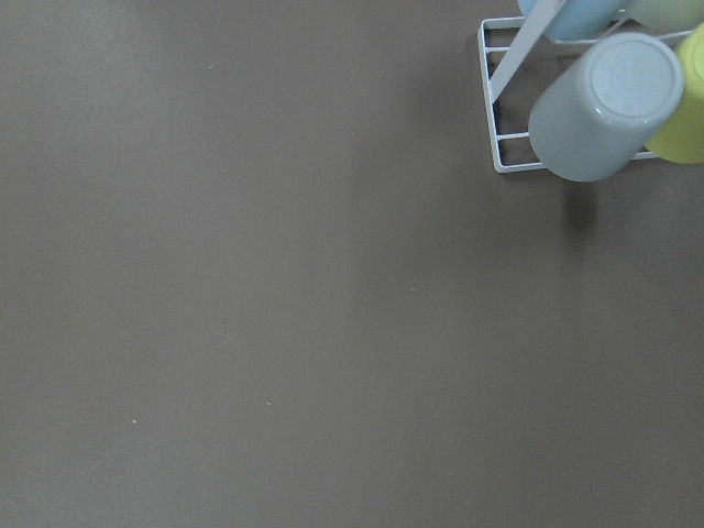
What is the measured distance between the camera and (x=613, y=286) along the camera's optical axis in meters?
0.422

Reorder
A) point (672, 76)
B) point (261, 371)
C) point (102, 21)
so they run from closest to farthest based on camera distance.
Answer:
1. point (672, 76)
2. point (261, 371)
3. point (102, 21)

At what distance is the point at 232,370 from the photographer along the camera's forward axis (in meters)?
0.415

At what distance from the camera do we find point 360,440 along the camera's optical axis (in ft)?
1.343

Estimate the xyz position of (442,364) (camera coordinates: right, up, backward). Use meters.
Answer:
(0.073, -0.079, -0.415)

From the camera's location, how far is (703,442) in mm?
409

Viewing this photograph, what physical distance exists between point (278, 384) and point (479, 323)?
0.170 m

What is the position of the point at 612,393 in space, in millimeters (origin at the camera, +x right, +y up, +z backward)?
(210, -102, -413)

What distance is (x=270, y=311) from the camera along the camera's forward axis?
1.377 ft

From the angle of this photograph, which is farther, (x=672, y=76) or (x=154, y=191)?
(x=154, y=191)

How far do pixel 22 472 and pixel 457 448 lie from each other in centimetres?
34.8

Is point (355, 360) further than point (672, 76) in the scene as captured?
Yes

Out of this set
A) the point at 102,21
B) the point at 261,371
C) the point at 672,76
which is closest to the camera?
the point at 672,76

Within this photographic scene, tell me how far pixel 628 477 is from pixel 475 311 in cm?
17.8

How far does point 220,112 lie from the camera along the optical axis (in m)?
0.437

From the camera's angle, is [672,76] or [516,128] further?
[516,128]

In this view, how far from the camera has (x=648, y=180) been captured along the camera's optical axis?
43.1 cm

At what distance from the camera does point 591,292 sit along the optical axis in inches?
16.59

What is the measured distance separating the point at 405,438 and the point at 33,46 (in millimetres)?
460

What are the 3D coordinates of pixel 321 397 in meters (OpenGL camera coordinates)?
(-0.025, -0.105, -0.413)

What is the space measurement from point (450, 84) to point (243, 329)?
272mm

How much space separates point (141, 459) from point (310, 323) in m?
0.172

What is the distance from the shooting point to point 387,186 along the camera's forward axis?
43.1cm
